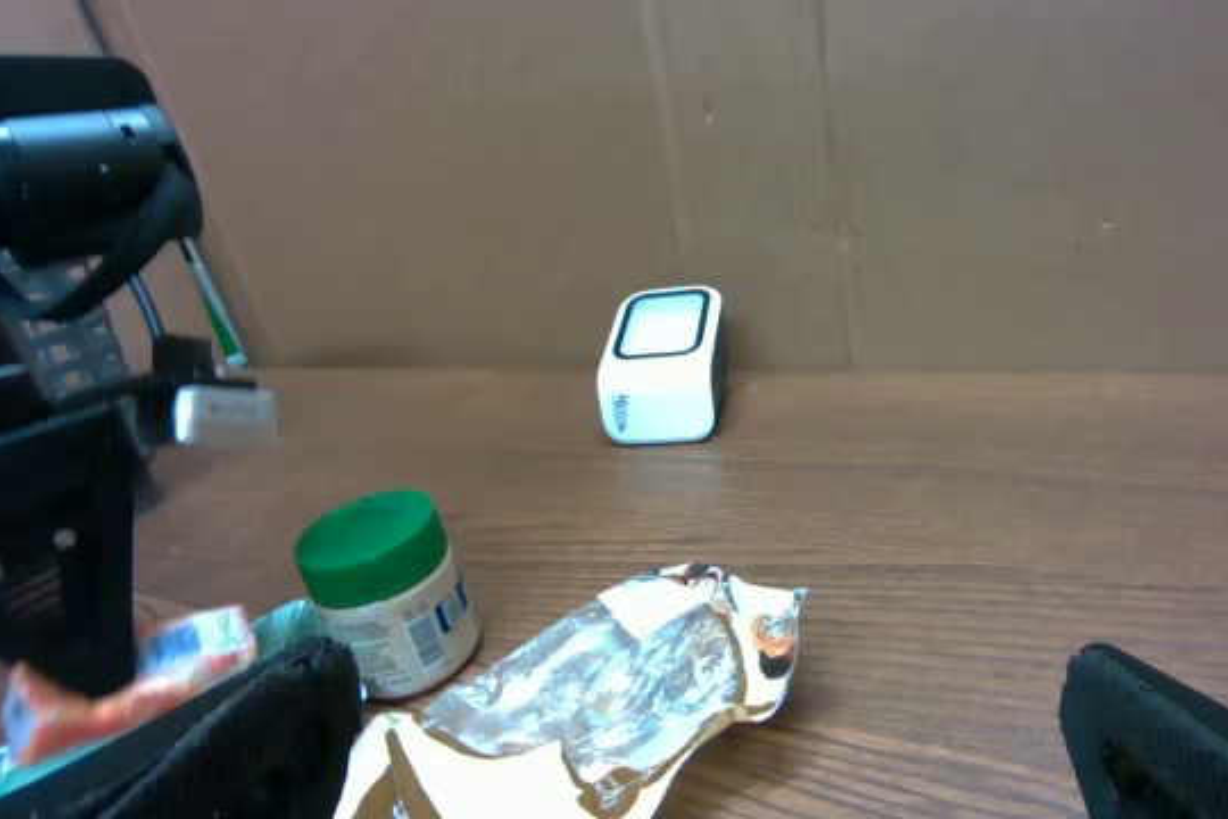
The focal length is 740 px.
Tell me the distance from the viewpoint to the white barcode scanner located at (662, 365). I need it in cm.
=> About 55.1 centimeters from the camera.
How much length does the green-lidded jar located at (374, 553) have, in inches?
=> It measures roughly 3.8 inches.
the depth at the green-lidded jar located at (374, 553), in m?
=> Estimated at 0.328 meters.
